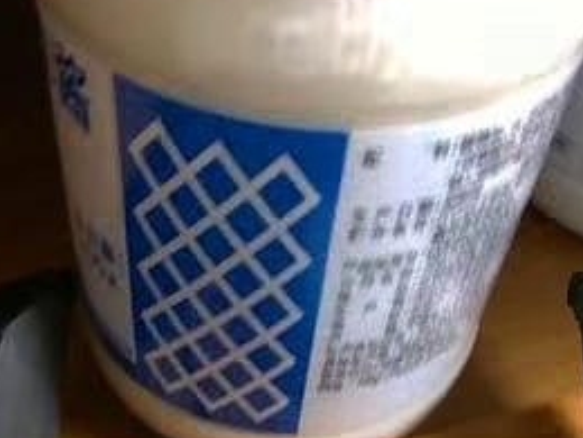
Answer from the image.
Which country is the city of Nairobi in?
Kenya
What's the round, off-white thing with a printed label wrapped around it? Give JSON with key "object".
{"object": "container"}
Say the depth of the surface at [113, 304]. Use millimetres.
103
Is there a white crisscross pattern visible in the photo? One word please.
Yes
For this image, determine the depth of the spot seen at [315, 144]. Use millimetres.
77
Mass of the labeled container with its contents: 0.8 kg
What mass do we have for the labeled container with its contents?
The labeled container with its contents has a mass of 0.8 kg.
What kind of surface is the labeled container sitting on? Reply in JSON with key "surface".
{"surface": "brown, wood-like surface"}
